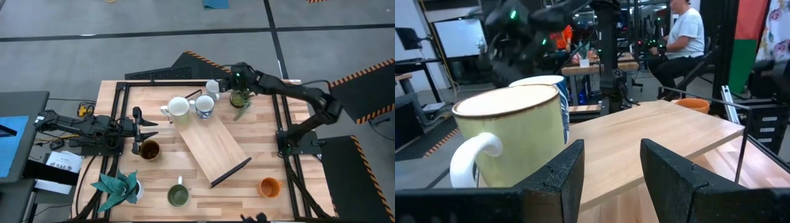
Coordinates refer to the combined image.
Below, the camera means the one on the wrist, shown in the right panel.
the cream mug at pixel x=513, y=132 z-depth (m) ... 0.158
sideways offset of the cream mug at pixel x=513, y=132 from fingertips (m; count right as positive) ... -0.075
